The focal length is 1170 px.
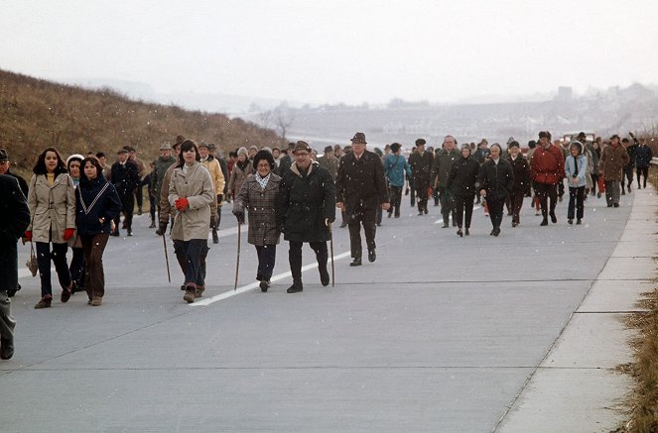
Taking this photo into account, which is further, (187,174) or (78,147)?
(78,147)

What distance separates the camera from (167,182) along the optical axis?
46.3 ft

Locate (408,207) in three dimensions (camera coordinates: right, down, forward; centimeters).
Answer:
(238, -27, 3516)

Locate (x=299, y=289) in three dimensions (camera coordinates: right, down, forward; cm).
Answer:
(-36, 88, 1401)

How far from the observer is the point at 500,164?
75.5 feet

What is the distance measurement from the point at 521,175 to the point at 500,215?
12.1 feet

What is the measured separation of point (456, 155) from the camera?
2758 cm

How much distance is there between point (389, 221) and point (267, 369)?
19239 mm

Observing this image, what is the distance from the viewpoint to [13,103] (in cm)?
6166

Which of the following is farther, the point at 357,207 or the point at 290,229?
the point at 357,207

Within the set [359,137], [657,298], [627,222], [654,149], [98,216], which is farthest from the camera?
[654,149]

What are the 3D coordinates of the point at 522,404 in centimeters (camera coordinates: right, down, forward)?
(119, 116, 720)

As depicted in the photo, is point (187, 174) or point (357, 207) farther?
point (357, 207)

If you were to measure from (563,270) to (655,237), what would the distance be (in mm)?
5328

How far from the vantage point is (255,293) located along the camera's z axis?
45.9ft

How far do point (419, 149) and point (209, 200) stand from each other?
18.4m

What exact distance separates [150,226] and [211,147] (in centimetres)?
605

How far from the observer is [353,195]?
17.5 m

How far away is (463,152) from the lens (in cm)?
2294

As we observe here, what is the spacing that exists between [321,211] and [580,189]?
36.9 ft

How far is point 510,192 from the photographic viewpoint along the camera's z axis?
24578mm

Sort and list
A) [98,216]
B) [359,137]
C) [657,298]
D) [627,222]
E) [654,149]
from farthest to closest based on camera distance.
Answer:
[654,149], [627,222], [359,137], [98,216], [657,298]

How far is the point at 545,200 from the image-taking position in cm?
2439
